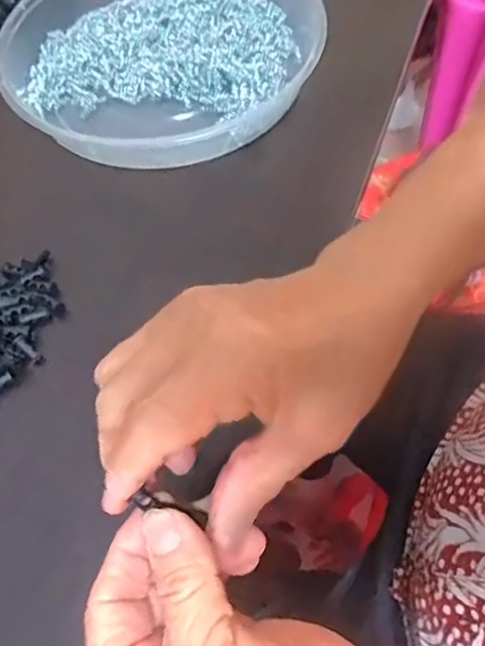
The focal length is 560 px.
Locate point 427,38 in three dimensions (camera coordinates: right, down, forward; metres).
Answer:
(0.376, -0.575, 1.143)

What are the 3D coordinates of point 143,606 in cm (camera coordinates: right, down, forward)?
(-3.5, 10.2, 19.8)

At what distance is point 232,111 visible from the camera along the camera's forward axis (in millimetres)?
410

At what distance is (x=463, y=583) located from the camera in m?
0.303

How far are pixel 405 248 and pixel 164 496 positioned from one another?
14.2 centimetres

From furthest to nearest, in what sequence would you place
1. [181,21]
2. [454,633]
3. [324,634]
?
[181,21] → [454,633] → [324,634]

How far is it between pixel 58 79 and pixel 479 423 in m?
0.400

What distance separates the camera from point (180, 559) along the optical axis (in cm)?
18.9

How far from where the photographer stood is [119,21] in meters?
0.479

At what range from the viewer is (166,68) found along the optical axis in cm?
43.8

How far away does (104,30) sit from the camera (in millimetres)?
473

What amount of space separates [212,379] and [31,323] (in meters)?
0.192

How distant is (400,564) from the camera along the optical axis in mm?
394

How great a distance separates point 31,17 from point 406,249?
390 millimetres

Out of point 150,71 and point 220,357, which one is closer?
point 220,357

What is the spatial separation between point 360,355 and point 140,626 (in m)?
0.122

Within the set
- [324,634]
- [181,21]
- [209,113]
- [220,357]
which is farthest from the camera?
[181,21]

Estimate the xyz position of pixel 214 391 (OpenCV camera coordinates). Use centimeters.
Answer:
(-0.9, 2.2, 17.5)

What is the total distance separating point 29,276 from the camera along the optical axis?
1.147 ft

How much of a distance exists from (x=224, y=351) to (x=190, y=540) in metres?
0.072

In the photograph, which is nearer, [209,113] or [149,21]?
[209,113]

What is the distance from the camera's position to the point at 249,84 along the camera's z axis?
16.58 inches

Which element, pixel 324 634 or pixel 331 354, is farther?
pixel 324 634
